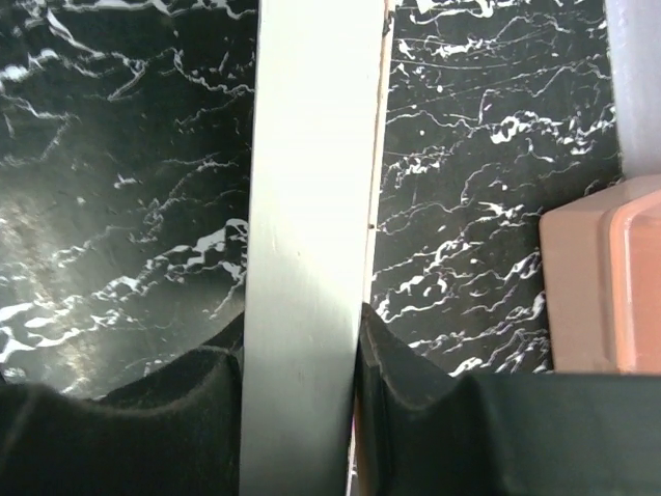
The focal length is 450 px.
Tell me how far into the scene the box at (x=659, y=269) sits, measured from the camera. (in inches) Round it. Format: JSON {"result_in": 16}
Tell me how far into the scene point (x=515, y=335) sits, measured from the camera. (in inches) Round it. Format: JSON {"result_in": 21}
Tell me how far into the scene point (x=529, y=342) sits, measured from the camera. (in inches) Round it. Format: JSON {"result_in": 22}
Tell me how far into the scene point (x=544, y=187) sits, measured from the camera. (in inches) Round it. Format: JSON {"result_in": 21}
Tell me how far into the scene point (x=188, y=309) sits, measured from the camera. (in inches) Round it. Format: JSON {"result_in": 15}
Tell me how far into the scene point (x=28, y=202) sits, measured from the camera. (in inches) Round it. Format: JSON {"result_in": 13}
